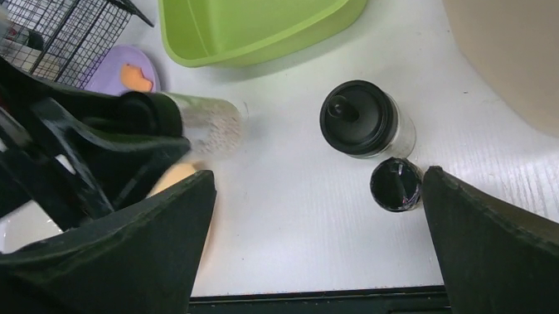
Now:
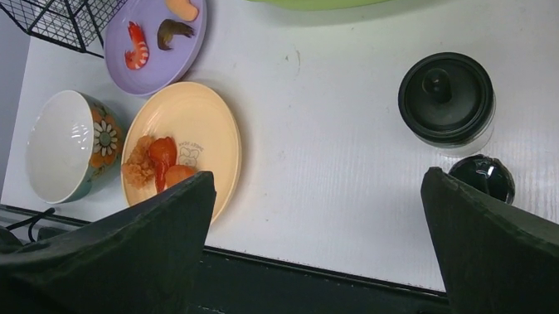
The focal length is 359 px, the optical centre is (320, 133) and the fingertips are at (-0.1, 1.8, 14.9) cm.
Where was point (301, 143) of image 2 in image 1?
[261, 182]
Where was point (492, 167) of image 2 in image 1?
[401, 165]
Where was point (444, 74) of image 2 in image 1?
[342, 99]
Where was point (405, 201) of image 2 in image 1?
[359, 214]
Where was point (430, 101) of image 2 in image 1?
[343, 122]
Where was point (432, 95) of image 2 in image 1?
[340, 117]
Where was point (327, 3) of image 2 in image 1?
[259, 57]
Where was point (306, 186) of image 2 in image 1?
[272, 220]
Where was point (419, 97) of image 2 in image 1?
[334, 121]
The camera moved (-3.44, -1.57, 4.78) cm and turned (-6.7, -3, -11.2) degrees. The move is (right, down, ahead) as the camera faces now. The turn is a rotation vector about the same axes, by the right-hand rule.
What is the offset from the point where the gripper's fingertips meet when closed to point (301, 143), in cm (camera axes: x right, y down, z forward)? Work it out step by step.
Same point in image 1: (261, 182)
Lens distortion: small
Corrected for the turn = (261, 182) rotated by (6.7, 3, 11.2) degrees = (276, 129)
Disparity in x = 276 - 301 = -25 px
Pixels from centre = 276 - 320 = -44 px
Depth = (focal length * move right - pixels from centre * move ahead) / disparity = (359 * (-3.44) - (-44) * 4.78) / (-25) = (-1234.96 - (-210.32)) / (-25) = -1024.64 / (-25) = 41.0 cm
Right of the camera = (x - centre x) * depth / focal length = (301 - 320) * 41.0 / 359 = -2.2 cm
Down from the camera = (y - centre y) * depth / focal length = (143 - 133) * 41.0 / 359 = 1.1 cm
From the fingertips = (right, down, depth) - fingertips = (-2.2, 1.1, 41.0) - (-0.1, 1.8, 14.9) = (-2.1, -0.7, 26.1) cm
Between the fingers? no
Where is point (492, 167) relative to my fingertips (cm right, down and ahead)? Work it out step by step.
Same point in image 1: (401, 165)
Lens distortion: small
Corrected for the turn = (401, 165) rotated by (6.7, 3, 11.2) degrees = (417, 140)
Disparity in x = 417 - 492 = -75 px
Pixels from centre = 417 - 320 = 97 px
Depth = (focal length * move right - pixels from centre * move ahead) / disparity = (359 * (-3.44) - 97 * 4.78) / (-75) = (-1234.96 - 463.66) / (-75) = -1698.62 / (-75) = 22.6 cm
Right of the camera = (x - centre x) * depth / focal length = (492 - 320) * 22.6 / 359 = 10.8 cm
Down from the camera = (y - centre y) * depth / focal length = (167 - 133) * 22.6 / 359 = 2.1 cm
From the fingertips = (right, down, depth) - fingertips = (10.8, 2.1, 22.6) - (-0.1, 1.8, 14.9) = (10.9, 0.3, 7.7) cm
Between the fingers? no
